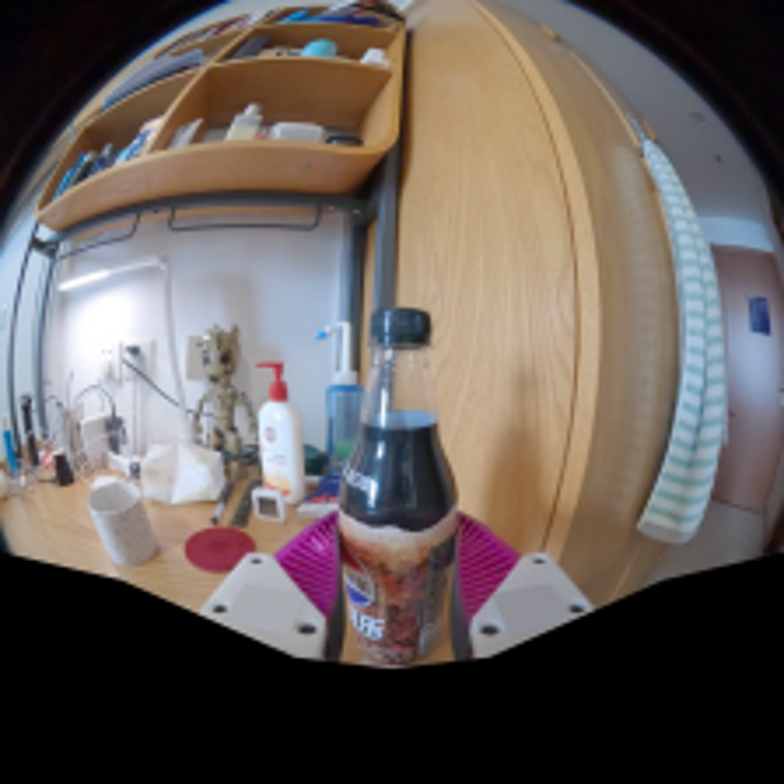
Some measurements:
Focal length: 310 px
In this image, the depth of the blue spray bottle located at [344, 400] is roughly 48 centimetres.
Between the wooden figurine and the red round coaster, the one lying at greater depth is the wooden figurine.
